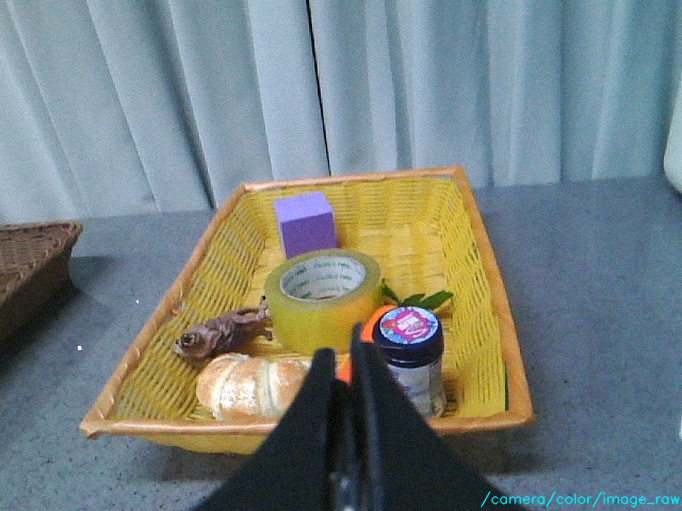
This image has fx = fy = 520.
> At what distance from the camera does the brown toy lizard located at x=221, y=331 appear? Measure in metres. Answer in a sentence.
The brown toy lizard located at x=221, y=331 sits about 0.438 metres away.
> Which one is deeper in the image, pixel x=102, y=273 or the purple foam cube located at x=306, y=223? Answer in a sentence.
That's pixel x=102, y=273.
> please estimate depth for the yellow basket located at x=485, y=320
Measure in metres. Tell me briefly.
Estimated at 0.412 metres.
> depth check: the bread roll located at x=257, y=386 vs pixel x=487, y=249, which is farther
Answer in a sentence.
I think pixel x=487, y=249.
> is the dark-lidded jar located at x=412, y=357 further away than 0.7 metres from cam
No.
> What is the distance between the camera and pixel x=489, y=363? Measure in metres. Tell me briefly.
About 0.380 metres from the camera.
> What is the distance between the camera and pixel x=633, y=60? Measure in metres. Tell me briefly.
Maybe 0.678 metres.
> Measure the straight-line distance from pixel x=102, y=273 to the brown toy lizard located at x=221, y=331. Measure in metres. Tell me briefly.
Around 0.314 metres.
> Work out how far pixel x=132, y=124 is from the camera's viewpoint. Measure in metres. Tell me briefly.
Looks like 0.758 metres.
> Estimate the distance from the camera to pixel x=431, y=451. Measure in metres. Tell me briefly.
Maybe 0.074 metres.
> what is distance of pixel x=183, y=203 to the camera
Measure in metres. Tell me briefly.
Looks like 0.827 metres.
